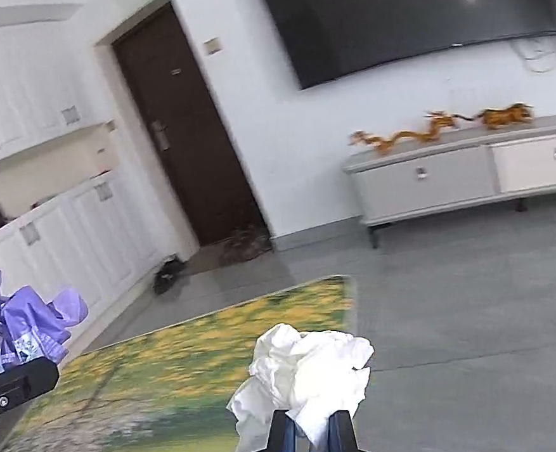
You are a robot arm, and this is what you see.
| table (x, y) | column 164, row 400 |
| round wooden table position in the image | round wooden table not found |
| the grey tiled floor at column 537, row 327 camera distance | 2.9ft |
| closer to viewer point column 132, row 432 vs point column 146, row 246 | point column 132, row 432 |
| camera distance point column 37, row 72 minus point column 521, row 312 | 4.5ft |
